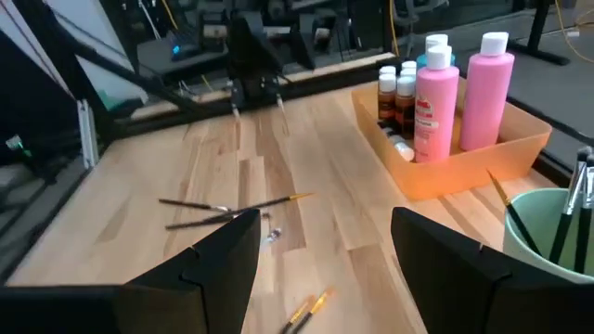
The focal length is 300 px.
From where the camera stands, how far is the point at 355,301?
29.6 cm

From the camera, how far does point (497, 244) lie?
31.9 cm

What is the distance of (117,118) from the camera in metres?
0.73

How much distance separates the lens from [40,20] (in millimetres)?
560

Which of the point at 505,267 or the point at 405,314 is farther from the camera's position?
the point at 405,314

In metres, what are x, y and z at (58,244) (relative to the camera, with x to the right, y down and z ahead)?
(-0.367, 0.117, 0.444)

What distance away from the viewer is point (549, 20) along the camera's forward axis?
9.982 ft

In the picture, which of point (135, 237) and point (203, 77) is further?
point (203, 77)

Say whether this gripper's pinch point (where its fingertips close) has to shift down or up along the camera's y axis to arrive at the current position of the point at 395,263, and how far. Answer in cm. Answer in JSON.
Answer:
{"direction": "down", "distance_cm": 8.6}

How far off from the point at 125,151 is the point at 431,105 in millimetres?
622

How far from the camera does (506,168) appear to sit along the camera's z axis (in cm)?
37.4

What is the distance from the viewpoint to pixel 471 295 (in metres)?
0.06

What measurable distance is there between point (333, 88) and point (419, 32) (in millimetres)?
3308

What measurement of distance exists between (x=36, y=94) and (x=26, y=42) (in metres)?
0.56

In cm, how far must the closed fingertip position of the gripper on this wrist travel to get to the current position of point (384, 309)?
22.2

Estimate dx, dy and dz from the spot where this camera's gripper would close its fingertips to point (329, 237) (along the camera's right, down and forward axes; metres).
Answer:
(0.021, 0.069, 0.258)

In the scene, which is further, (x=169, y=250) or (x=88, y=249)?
(x=88, y=249)

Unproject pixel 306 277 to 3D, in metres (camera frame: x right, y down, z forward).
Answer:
(0.004, 0.121, 0.327)

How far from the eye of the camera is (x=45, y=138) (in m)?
0.74

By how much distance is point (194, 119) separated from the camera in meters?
0.72

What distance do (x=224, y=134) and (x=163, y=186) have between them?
0.590 feet

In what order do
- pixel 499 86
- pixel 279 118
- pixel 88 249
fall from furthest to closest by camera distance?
pixel 279 118 → pixel 88 249 → pixel 499 86

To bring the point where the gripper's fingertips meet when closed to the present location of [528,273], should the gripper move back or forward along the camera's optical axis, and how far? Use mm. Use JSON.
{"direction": "back", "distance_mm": 49}

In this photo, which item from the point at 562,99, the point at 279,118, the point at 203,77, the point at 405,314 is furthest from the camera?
the point at 562,99

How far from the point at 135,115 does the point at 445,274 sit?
34.86 inches

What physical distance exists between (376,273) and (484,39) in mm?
314

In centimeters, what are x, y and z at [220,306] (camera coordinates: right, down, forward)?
(-1.8, 3.1, 6.7)
